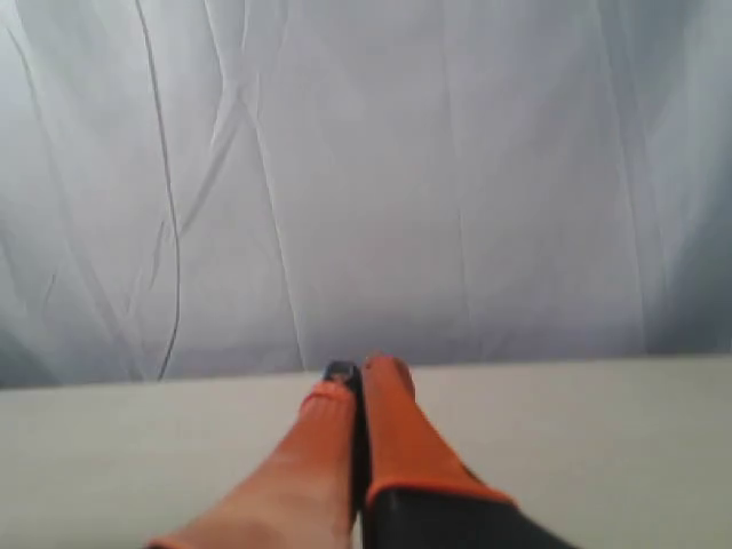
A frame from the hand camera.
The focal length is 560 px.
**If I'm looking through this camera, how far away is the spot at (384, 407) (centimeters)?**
9.3cm

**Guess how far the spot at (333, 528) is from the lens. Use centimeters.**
6.1cm

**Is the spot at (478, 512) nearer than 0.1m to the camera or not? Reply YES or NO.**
YES

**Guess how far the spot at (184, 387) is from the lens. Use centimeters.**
75.3cm

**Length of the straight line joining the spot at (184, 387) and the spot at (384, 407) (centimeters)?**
72.0cm

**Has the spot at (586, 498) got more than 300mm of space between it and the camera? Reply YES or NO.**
YES

